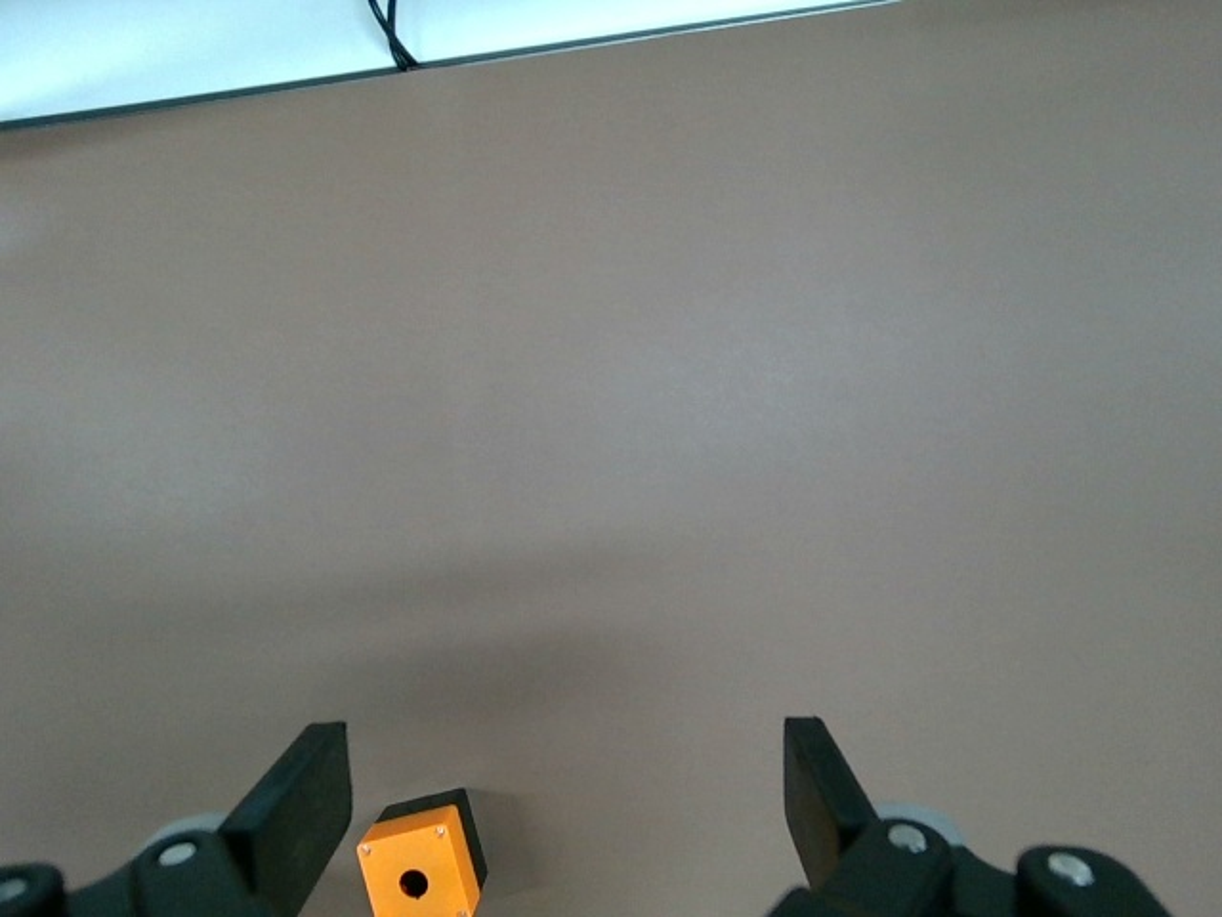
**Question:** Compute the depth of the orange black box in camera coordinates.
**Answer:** Approximately 55.4 centimeters

